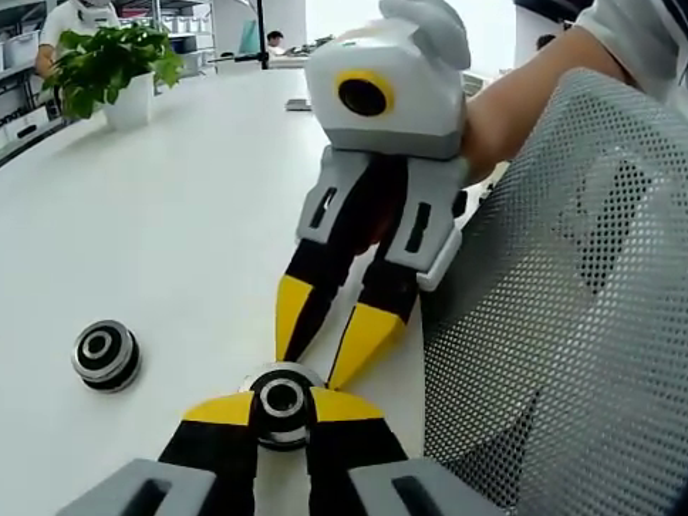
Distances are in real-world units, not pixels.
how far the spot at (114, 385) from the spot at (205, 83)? roughly 143 cm
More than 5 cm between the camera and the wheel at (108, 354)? yes
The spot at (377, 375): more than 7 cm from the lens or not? yes
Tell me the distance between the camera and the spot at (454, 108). roughly 12 cm
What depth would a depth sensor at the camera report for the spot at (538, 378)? roughly 12 cm
